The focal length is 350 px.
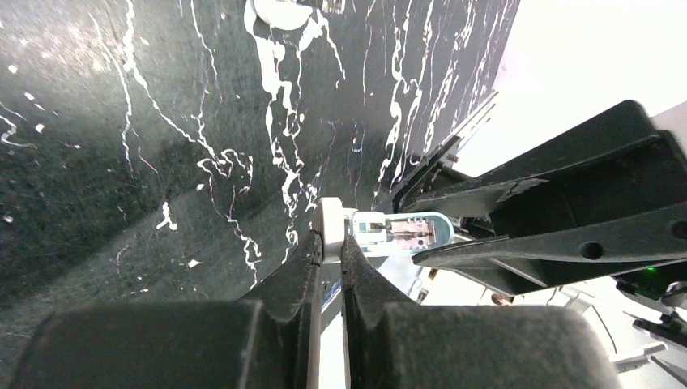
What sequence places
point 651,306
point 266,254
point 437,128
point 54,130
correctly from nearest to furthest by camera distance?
point 54,130
point 266,254
point 651,306
point 437,128

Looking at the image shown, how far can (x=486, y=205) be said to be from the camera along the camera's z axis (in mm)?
208

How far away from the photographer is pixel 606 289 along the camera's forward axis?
0.68 m

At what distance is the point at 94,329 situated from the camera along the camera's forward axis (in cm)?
3.2

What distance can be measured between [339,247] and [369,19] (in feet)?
0.51

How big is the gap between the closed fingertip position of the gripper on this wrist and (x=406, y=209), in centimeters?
6.5

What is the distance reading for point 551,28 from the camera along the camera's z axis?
1.800ft

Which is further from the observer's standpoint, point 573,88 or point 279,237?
point 573,88

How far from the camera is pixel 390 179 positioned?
0.37 meters

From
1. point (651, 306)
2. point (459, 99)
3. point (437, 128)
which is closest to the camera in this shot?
point (651, 306)

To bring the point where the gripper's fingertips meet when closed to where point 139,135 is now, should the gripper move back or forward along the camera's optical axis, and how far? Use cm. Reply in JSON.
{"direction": "back", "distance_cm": 2.3}

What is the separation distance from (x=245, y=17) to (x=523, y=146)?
0.68 meters

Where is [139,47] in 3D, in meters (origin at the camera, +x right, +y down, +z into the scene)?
(-0.065, -0.050, 0.114)

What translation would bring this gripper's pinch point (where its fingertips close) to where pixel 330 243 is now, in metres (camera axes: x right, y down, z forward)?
(0.000, -0.001, -0.017)

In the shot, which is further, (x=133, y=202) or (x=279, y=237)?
(x=279, y=237)

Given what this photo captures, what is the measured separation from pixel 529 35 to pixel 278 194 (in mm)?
565

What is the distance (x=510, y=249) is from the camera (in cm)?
17.2

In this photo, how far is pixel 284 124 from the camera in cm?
19.2

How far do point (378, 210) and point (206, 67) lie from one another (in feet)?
0.88

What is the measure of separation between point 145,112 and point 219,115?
33 millimetres

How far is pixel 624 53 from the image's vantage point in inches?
20.47

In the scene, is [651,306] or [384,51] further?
[651,306]

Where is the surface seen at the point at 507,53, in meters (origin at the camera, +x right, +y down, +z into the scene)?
(0.295, -0.251, 0.602)

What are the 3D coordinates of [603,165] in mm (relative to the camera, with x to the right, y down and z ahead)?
(140, -17, 183)

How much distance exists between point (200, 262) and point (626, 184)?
22.1 cm

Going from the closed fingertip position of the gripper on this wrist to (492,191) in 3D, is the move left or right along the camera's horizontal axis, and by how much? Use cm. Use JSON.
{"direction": "right", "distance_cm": 8.8}

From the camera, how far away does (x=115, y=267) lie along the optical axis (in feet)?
0.46
